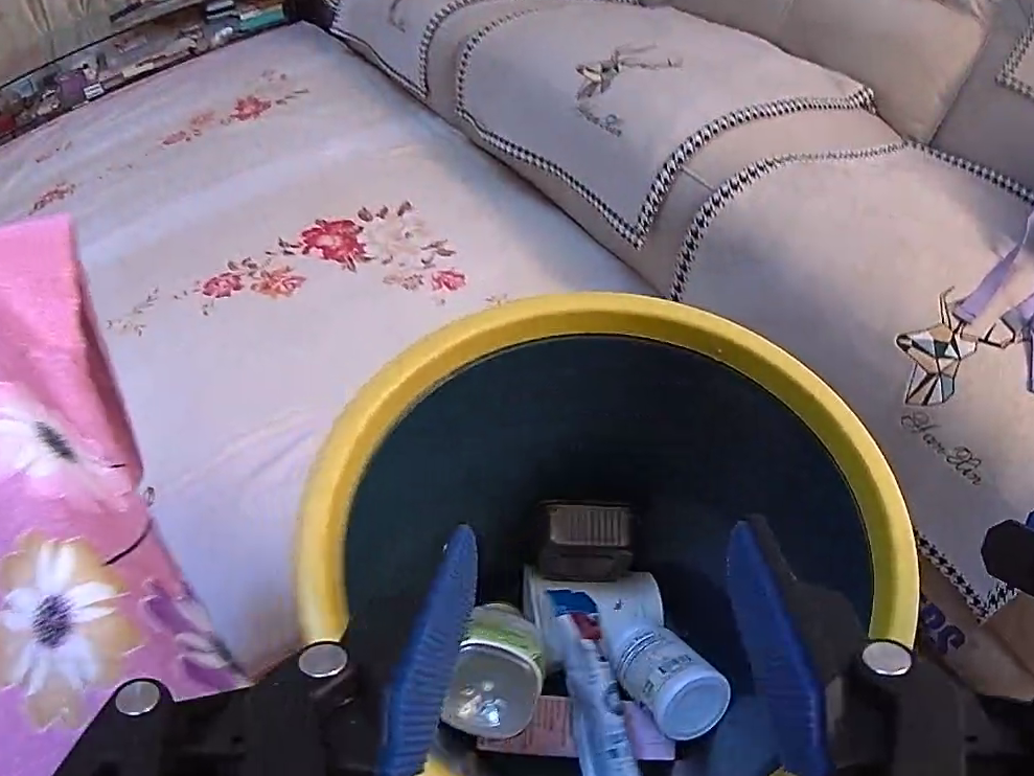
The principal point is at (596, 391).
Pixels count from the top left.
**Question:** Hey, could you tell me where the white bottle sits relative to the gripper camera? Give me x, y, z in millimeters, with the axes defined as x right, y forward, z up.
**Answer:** (40, 338, -157)

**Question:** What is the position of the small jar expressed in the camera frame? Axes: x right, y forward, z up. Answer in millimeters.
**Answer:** (-46, 282, -134)

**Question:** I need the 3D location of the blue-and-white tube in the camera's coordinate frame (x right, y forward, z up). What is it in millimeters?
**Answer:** (2, 357, -179)

